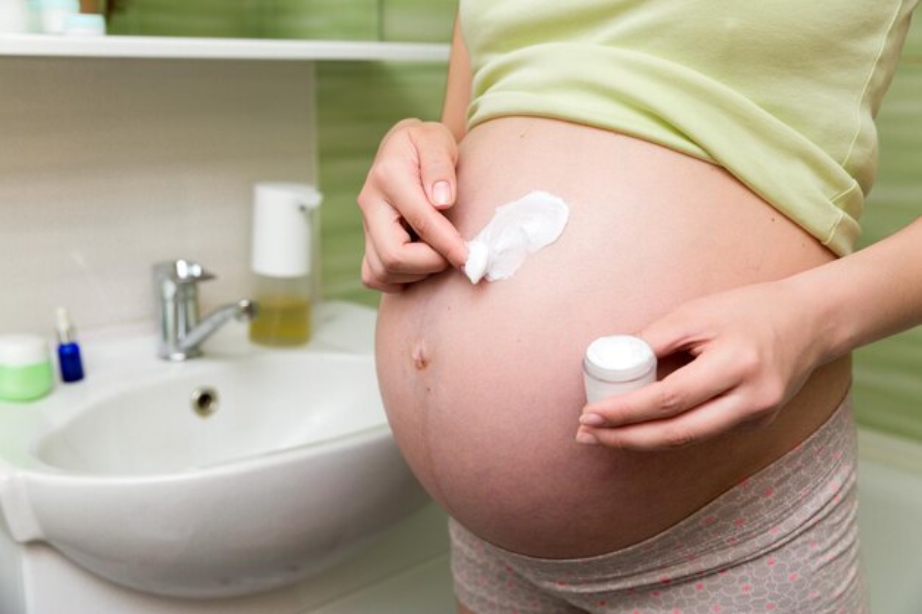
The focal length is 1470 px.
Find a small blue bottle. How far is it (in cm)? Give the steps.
Pixel: (68, 349)
Opposite edges: (61, 308), (72, 380)
Size in pixels = sqrt((72 - 61)^2 + (380 - 308)^2) = 73 px
True size: about 7.8 cm
Distance from the camera = focal length * true size / size in pixels = 1470 * 7.8 / 73 = 157.1 cm
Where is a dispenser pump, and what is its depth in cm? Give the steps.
Pixel: (284, 262)
Opposite edges: (282, 345), (286, 183)
Size in pixels = sqrt((286 - 282)^2 + (345 - 183)^2) = 162 px
True size: about 18.6 cm
Distance from the camera = focal length * true size / size in pixels = 1470 * 18.6 / 162 = 168.8 cm
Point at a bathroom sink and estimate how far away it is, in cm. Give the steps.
Pixel: (221, 417)
Opposite edges: (36, 449), (374, 387)
Size in pixels = sqrt((374 - 36)^2 + (449 - 387)^2) = 344 px
True size: about 38.4 cm
Distance from the camera = focal length * true size / size in pixels = 1470 * 38.4 / 344 = 164.1 cm
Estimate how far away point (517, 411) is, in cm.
113.0
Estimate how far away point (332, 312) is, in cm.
184.6
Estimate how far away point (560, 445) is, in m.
1.12
